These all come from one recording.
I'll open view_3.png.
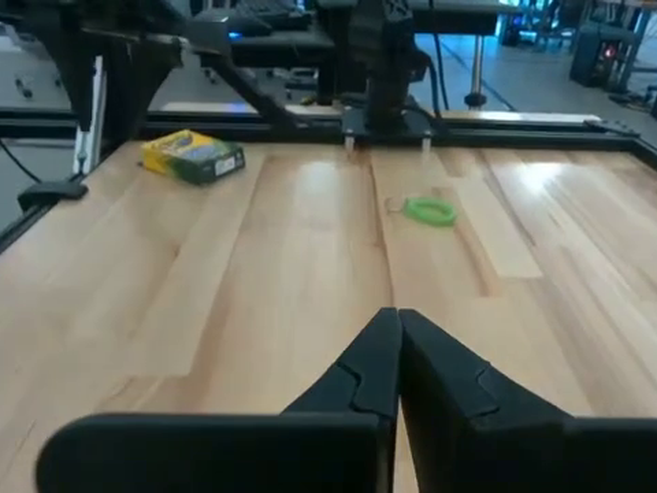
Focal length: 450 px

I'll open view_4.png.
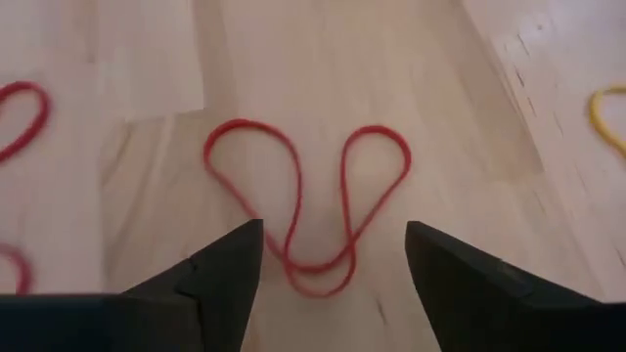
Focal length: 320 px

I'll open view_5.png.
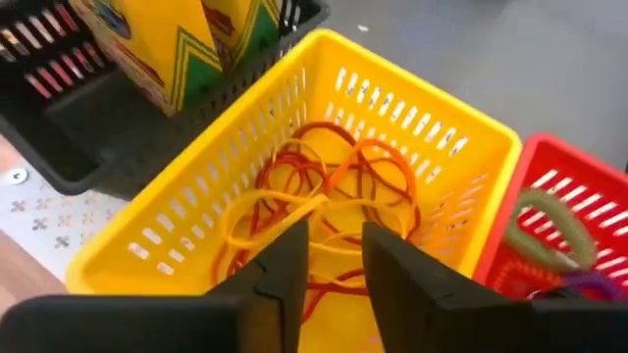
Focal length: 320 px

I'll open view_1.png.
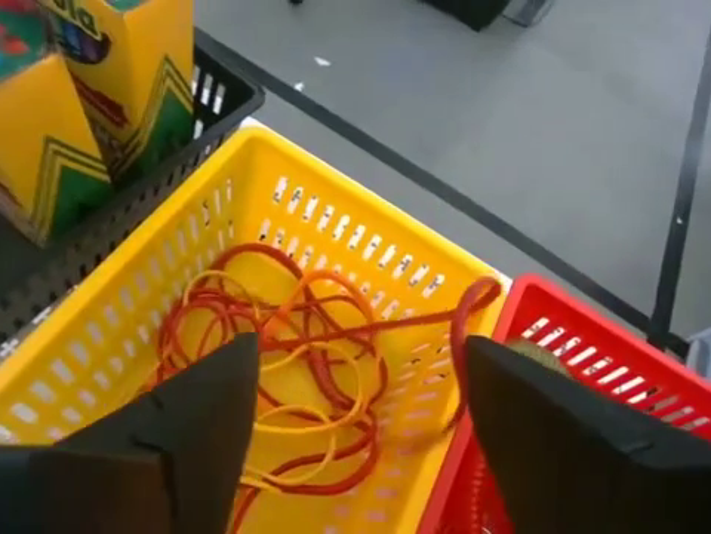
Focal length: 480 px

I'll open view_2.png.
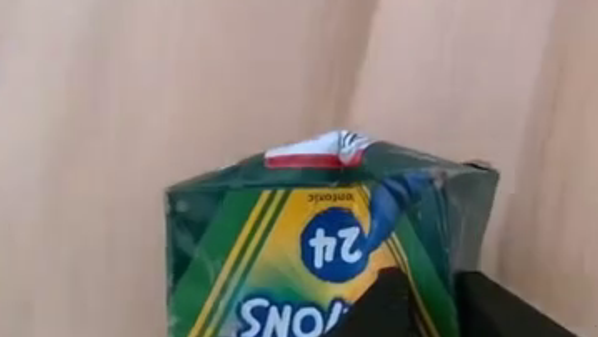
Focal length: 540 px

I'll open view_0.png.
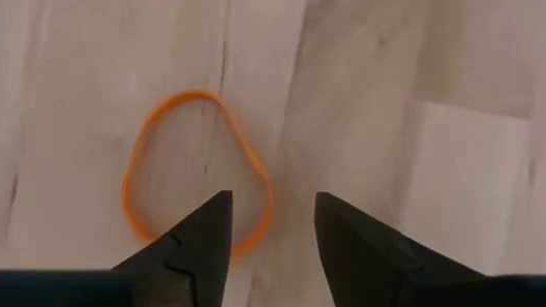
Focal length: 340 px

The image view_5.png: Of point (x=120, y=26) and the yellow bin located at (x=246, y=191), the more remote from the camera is the yellow bin located at (x=246, y=191).
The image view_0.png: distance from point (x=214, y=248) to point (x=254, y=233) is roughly 54 millimeters
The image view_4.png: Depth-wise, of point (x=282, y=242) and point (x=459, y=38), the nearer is point (x=282, y=242).
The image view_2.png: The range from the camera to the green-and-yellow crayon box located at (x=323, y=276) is 99 millimeters.
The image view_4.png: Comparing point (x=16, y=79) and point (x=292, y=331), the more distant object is point (x=16, y=79).
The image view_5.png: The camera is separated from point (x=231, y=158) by 143 millimeters.
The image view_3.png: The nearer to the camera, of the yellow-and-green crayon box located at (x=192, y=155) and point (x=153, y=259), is point (x=153, y=259).
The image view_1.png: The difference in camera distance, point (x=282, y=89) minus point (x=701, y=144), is -603 millimeters.
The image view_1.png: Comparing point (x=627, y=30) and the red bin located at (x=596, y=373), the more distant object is point (x=627, y=30).
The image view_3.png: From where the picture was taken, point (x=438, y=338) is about 84 millimeters away.
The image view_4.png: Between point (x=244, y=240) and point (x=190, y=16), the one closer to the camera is point (x=244, y=240).
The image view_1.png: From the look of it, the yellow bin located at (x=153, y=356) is 172 millimeters from the camera.
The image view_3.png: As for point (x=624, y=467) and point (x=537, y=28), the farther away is point (x=537, y=28).
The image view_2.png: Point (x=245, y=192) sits 106 millimeters from the camera.
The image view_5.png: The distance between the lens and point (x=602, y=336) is 36 millimeters.
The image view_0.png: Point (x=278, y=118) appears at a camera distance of 126 millimeters.
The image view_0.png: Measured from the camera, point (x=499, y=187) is 134 millimeters away.
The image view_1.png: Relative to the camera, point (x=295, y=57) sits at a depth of 1701 millimeters.
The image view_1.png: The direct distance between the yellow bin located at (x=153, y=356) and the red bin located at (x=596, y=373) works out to 171 millimeters.
